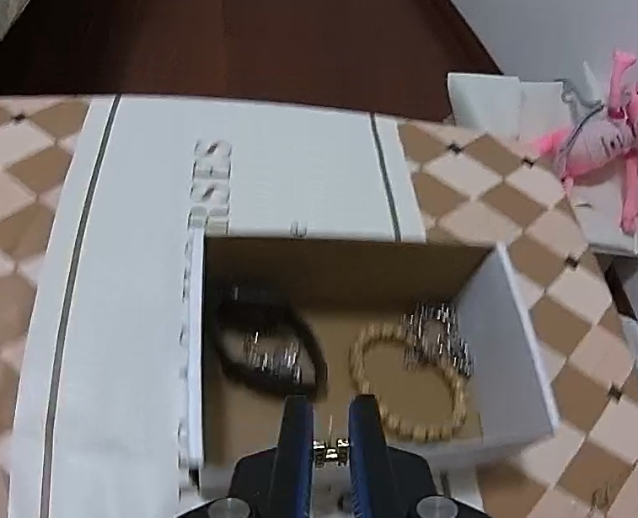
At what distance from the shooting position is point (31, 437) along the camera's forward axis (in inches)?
9.48

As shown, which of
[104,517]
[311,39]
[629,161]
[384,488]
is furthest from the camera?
[311,39]

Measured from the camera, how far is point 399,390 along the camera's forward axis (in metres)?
0.31

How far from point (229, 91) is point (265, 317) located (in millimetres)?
962

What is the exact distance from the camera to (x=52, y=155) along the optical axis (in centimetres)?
35.7

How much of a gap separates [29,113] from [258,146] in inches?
7.95

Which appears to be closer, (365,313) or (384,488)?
(384,488)

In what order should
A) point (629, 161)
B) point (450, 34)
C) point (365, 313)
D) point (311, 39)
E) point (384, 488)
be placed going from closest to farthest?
point (384, 488) → point (365, 313) → point (629, 161) → point (311, 39) → point (450, 34)

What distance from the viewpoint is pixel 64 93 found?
103.7 centimetres

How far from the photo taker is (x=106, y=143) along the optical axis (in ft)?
1.22

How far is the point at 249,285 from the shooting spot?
298 millimetres

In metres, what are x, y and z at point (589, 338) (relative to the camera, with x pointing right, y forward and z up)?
(0.212, 0.363, -0.061)

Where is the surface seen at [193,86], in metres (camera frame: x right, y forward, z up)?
(-0.291, 1.130, 0.402)

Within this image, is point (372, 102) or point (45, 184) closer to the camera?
point (45, 184)

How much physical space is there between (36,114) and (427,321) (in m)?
0.35

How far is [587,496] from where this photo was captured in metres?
0.29

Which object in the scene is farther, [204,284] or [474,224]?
[474,224]

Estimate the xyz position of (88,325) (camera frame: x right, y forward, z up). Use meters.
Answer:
(-0.139, 0.287, -0.039)

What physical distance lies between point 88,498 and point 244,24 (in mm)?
1353

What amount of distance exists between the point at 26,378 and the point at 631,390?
0.42 meters

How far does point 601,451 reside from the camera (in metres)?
0.31

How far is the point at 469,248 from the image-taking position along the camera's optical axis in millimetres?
298

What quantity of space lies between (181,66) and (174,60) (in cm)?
3.7
